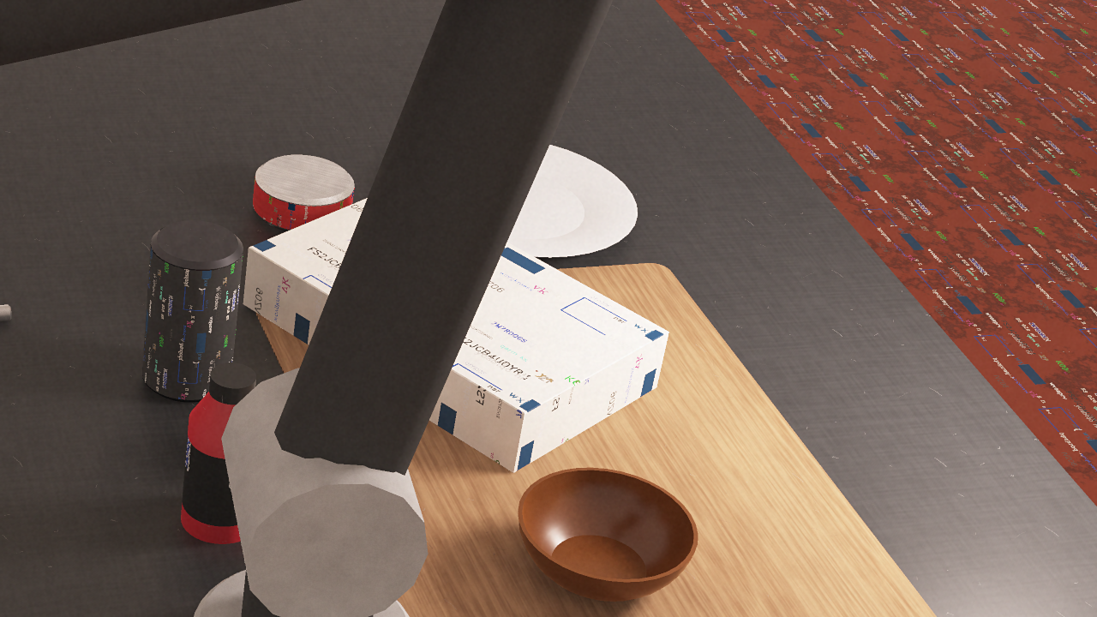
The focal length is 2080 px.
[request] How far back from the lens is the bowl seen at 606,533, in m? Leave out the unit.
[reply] 1.47
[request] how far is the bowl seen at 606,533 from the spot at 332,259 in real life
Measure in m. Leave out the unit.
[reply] 0.33
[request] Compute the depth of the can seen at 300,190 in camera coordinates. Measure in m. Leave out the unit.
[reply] 1.76
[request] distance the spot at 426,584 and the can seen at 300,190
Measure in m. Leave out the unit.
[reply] 0.48
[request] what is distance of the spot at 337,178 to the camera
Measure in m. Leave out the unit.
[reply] 1.78
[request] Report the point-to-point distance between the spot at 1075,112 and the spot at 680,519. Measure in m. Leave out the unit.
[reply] 2.85
